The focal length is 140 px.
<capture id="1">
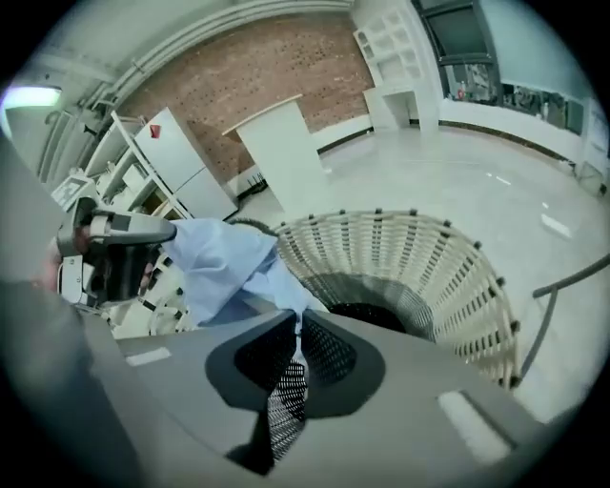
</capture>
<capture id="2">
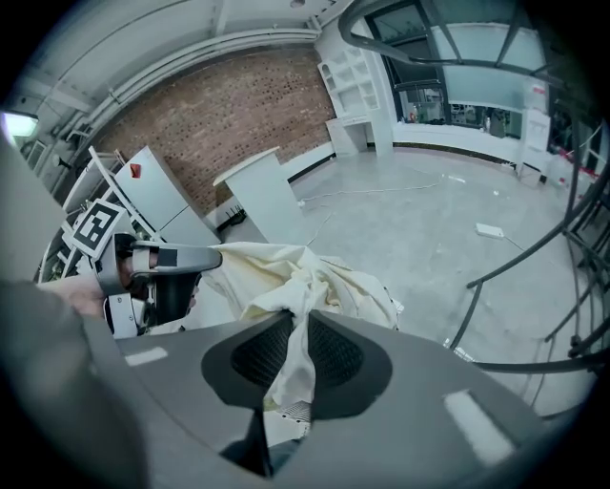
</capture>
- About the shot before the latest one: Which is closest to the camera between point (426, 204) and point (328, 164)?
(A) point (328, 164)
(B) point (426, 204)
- B
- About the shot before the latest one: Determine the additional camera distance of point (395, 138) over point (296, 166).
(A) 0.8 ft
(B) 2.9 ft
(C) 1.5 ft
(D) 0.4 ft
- C
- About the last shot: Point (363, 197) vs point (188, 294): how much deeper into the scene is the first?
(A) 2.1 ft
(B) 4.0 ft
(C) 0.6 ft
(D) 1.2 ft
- B
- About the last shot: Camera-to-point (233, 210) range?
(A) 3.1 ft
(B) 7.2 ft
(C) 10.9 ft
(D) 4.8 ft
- B
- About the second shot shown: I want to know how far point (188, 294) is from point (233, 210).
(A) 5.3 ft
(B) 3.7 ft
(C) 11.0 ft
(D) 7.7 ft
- D
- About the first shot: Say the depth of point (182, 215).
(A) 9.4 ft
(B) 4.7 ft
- B
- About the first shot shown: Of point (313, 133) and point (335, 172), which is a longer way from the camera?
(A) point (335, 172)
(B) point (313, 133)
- B
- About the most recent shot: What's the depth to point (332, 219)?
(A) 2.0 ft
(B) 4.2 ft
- B
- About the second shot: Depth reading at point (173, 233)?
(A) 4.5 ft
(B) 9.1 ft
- A
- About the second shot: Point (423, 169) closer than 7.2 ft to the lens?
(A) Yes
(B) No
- A
